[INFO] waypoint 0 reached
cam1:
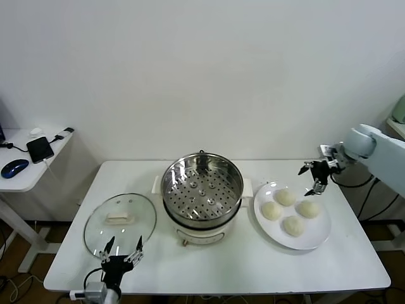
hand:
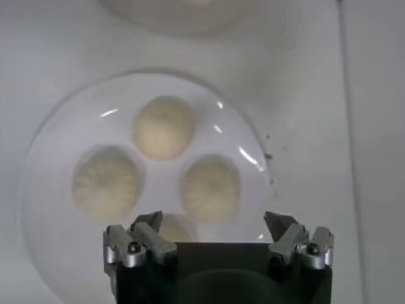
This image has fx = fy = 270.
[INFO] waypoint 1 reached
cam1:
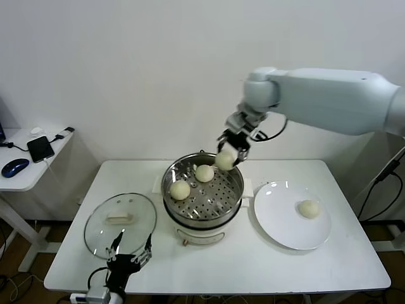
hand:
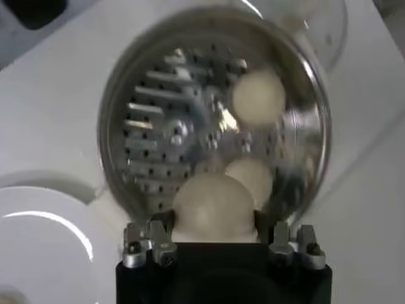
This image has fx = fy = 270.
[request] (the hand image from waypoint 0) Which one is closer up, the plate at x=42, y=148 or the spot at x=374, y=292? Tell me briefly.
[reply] Going with the plate at x=42, y=148.
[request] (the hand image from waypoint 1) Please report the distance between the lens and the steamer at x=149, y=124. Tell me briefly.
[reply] 37.4 centimetres from the camera.
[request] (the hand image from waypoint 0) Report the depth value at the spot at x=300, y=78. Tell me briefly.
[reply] 42.6 centimetres or so.
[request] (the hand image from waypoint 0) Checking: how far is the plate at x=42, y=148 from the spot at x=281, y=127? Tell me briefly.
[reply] Straight line: 32.5 centimetres.
